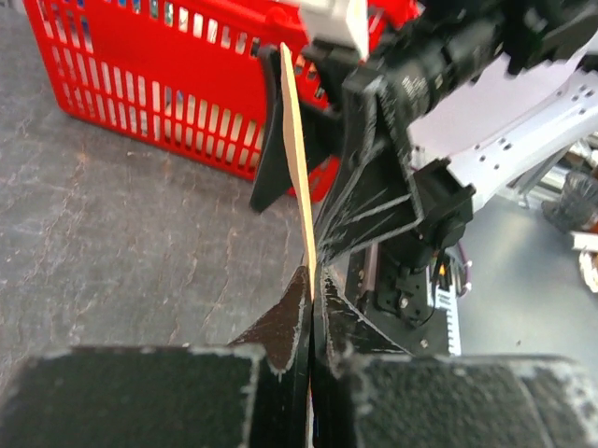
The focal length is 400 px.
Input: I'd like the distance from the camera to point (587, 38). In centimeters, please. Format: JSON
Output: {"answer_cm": 26.7}
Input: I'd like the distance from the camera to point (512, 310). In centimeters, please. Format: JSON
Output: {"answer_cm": 55.8}
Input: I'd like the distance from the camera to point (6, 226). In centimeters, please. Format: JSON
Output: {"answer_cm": 43.0}
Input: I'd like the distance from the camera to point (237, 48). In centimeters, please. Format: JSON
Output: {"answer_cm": 43.0}
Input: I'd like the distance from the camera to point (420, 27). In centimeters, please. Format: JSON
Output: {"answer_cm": 25.7}
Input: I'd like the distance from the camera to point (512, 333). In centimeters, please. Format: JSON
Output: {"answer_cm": 52.9}
